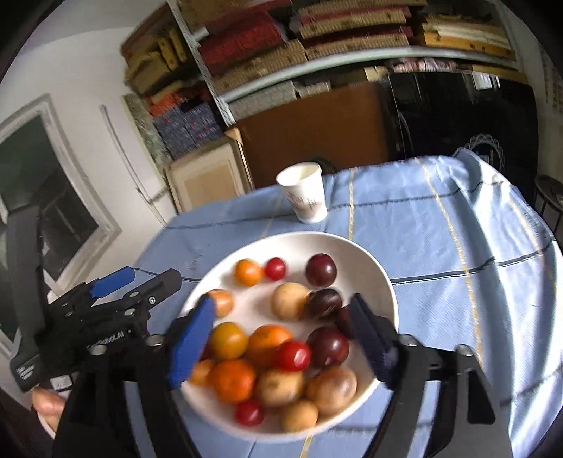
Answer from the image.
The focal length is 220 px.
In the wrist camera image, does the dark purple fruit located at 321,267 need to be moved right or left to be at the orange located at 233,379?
left
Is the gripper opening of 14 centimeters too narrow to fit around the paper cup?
no
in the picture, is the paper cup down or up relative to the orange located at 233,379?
up
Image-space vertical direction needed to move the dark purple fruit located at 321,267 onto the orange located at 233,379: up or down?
down
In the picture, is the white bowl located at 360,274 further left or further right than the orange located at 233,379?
right
